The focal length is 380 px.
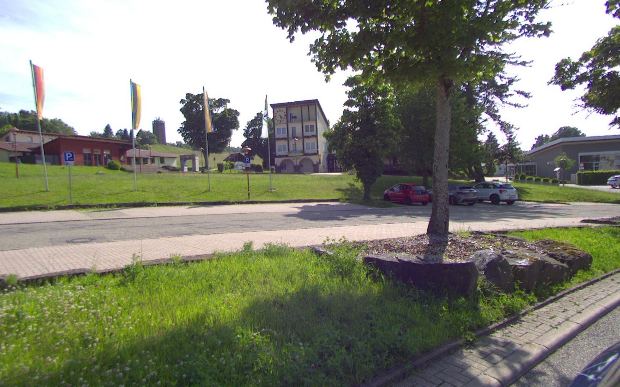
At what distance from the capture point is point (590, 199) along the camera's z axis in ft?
111

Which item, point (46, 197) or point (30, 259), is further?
point (46, 197)

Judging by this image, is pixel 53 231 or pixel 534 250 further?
pixel 53 231

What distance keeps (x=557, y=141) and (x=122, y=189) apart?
83601mm

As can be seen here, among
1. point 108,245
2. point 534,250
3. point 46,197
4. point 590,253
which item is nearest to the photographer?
point 534,250

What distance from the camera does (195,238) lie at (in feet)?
34.7

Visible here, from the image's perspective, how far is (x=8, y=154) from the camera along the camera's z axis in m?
52.9

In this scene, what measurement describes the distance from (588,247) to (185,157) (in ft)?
227

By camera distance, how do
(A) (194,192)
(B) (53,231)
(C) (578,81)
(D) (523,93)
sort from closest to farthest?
(B) (53,231) → (C) (578,81) → (A) (194,192) → (D) (523,93)

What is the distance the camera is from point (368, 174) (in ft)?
89.6

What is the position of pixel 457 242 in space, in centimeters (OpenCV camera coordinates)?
(240, 77, 652)

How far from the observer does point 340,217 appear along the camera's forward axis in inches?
703

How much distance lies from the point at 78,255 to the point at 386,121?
2187 centimetres

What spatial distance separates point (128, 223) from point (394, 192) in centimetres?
1928

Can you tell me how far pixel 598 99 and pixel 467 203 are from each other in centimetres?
1432

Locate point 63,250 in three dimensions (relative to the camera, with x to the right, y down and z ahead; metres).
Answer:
(-5.47, 1.23, 8.20)

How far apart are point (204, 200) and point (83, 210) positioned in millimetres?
7387

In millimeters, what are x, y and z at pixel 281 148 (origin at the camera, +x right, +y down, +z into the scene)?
(-5155, -7816, 68644)

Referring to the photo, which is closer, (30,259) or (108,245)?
(30,259)

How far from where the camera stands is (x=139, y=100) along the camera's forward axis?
2468 cm

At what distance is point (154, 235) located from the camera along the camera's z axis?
1129 centimetres

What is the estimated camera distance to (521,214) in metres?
21.6

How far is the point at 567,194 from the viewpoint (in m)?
35.3
